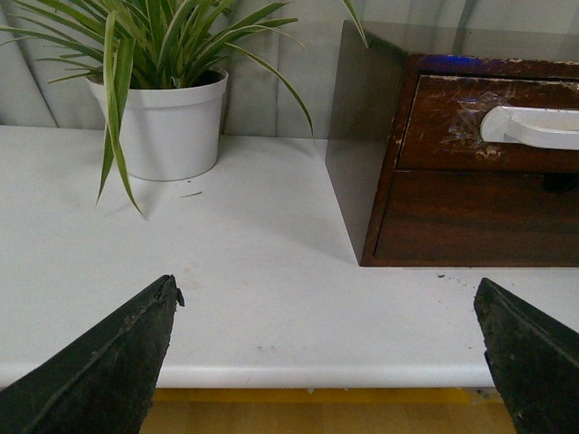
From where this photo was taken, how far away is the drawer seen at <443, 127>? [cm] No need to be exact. 30
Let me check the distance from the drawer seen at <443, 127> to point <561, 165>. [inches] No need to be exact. 5
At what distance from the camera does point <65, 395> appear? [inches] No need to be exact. 2
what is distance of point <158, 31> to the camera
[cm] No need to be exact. 45
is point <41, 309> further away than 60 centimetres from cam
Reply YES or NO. NO.
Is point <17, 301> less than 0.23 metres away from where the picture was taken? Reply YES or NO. NO.
